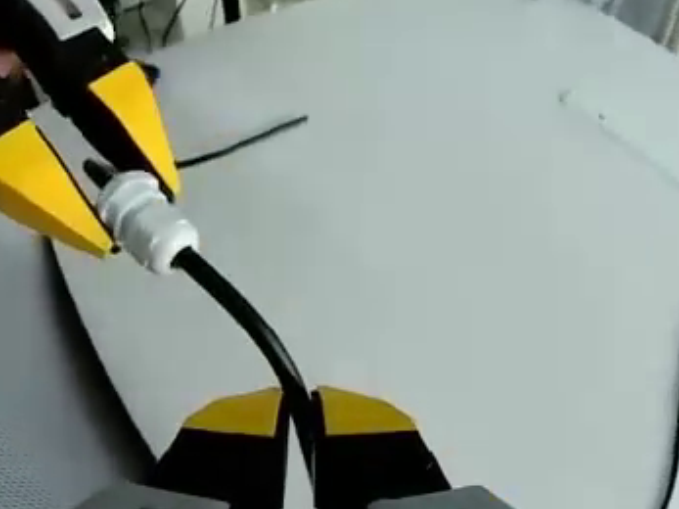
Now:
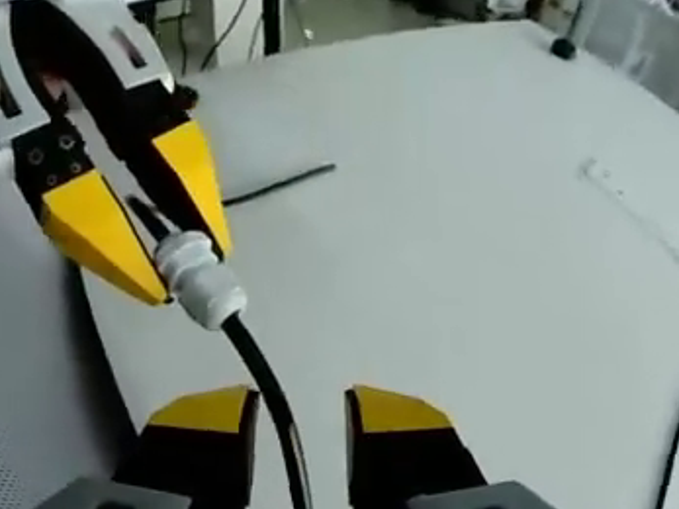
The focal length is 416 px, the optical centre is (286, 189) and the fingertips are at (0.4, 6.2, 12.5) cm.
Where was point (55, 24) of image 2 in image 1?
out of view
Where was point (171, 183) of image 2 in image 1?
[110, 125]
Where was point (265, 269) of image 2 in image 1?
[233, 222]
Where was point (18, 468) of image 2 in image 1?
[19, 474]
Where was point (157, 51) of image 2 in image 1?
[100, 11]
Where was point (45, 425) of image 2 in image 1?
[42, 428]
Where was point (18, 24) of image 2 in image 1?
out of view
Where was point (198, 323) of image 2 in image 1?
[146, 268]
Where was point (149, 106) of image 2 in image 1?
[87, 55]
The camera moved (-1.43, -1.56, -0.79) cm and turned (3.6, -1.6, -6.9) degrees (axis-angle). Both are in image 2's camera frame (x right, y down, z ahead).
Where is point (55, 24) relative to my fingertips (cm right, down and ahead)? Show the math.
Match in image 1: out of view, so can't triangulate
Depth by eye: about 13.8 cm
Right of the camera: about -9.2 cm
Down from the camera: about -6.6 cm
From the fingertips = (right, down, depth) - fingertips = (-9.2, -6.6, 13.8) - (0.4, 6.2, 12.5) = (-9.6, -12.8, 1.3) cm
Would the fingertips close on that exact spot? no
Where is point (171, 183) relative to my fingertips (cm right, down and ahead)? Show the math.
Match in image 1: (110, 125)
Lens distortion: too large to triangulate
Depth by eye: about 13.9 cm
Right of the camera: about -4.0 cm
Down from the camera: about -0.2 cm
From the fingertips = (right, down, depth) - fingertips = (-4.0, -0.2, 13.9) - (0.4, 6.2, 12.5) = (-4.4, -6.4, 1.4) cm
Would the fingertips close on that exact spot? no
